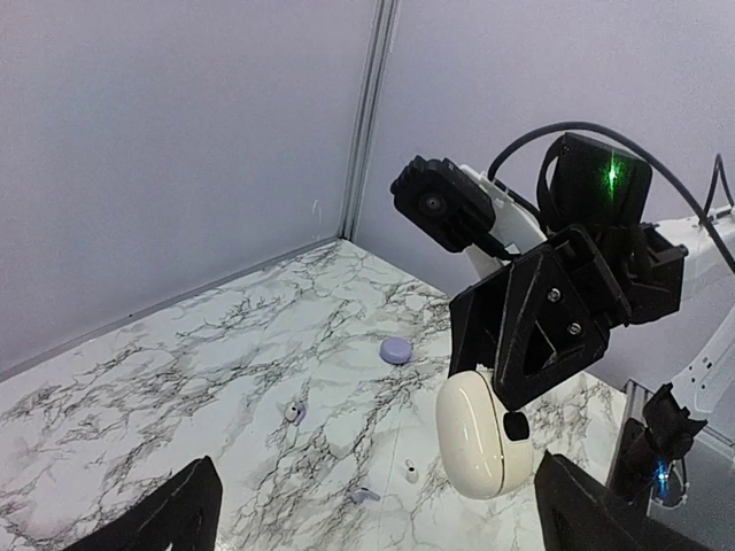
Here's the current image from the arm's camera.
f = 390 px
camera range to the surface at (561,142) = 9.3 inches
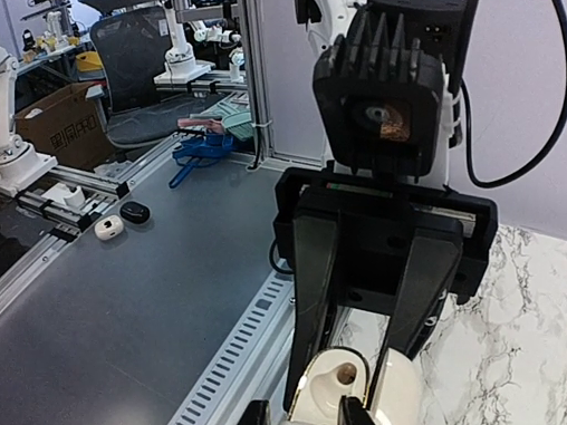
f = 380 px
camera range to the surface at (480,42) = 19.4 inches
